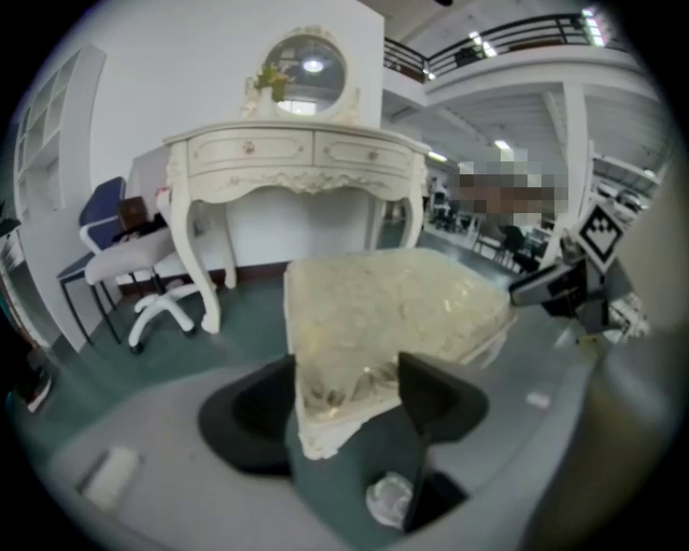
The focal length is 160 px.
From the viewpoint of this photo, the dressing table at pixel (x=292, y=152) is 16.4 inches away.
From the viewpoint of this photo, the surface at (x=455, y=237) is 163.6 inches away.
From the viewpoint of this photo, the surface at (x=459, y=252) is 75.3 inches away.
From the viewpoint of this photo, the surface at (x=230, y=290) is 33.5 inches away.
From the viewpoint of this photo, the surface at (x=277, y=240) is 36.5 inches away.
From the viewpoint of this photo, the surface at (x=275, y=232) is 35.5 inches away.
